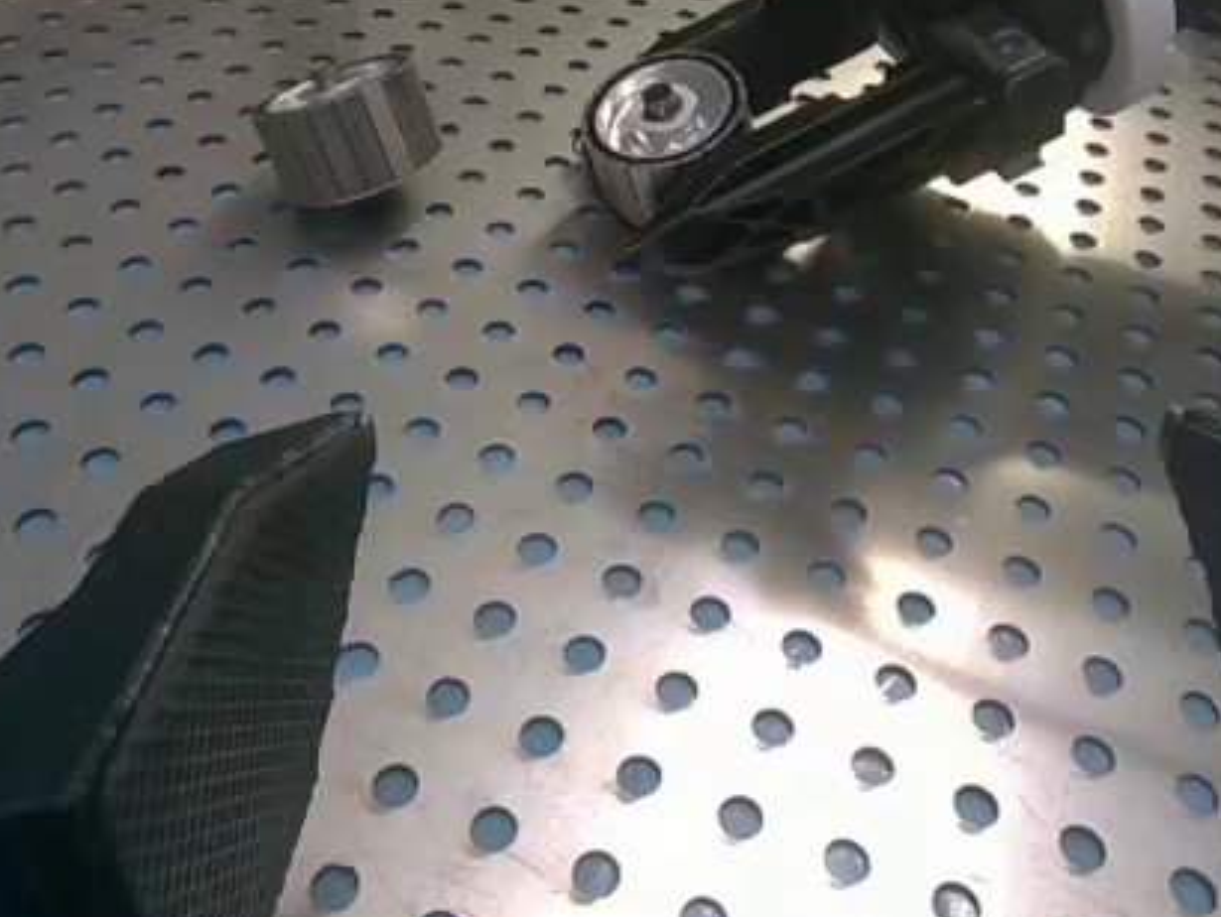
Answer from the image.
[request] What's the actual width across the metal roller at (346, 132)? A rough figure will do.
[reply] 34 millimeters.
